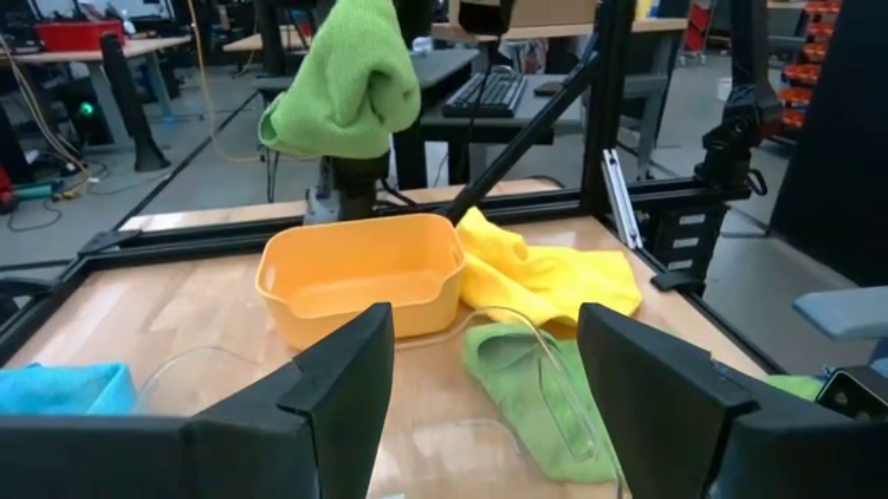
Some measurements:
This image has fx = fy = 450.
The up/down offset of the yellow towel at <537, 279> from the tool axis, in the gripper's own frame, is 5.7 in down.
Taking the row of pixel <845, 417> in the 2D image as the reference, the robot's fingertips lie above it.
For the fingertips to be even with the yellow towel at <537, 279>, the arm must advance 14.7 in.
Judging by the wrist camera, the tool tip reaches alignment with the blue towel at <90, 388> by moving down.
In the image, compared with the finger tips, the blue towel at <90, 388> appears lower.
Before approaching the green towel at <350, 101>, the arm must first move 2.7 in to the left and 2.0 in up.
